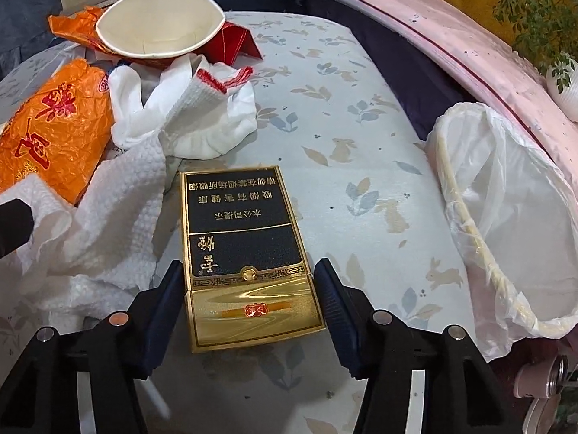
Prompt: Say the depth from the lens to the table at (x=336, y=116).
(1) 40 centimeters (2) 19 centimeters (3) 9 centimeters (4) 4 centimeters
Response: (2)

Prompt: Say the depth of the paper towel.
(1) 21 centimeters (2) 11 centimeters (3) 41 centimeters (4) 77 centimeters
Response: (2)

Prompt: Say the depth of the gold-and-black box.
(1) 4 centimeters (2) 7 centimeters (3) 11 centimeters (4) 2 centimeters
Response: (3)

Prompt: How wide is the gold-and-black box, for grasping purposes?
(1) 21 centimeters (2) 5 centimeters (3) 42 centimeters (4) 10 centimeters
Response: (2)

